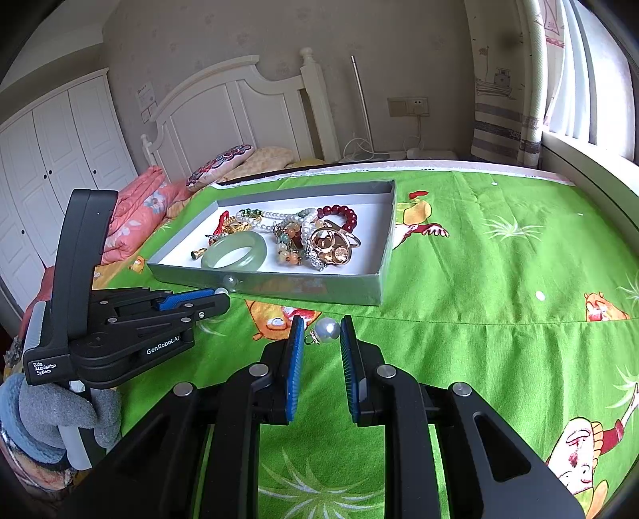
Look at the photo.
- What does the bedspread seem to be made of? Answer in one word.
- Fabric
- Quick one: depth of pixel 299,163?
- 108.4 cm
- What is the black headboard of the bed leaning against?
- The headboard is white, not black.
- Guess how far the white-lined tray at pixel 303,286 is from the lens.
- 18.5 cm
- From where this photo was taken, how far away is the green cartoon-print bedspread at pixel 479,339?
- 13.1 cm
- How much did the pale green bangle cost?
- Can't tell from the photo.
